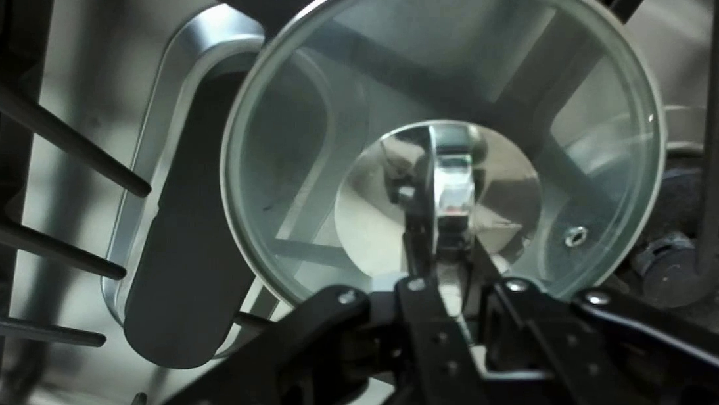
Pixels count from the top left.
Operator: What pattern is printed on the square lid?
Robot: The lid is round, not square, and shows no printed pattern.
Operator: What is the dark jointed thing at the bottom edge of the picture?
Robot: The robot's black gripper.
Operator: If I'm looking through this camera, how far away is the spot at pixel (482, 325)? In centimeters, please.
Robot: 13.8
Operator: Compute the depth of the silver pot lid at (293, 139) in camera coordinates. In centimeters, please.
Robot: 17.8
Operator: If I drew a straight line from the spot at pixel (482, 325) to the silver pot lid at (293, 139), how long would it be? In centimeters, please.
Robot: 9.3
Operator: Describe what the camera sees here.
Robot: The view looks down on a round, see-through glass lid with a metal rim and a shiny metal handle, above what appears to be a stovetop with dark metal bars. Black gripper fingers reach in from the bottom edge toward the handle. To the left is a long, dark rounded shape with a silvery border.
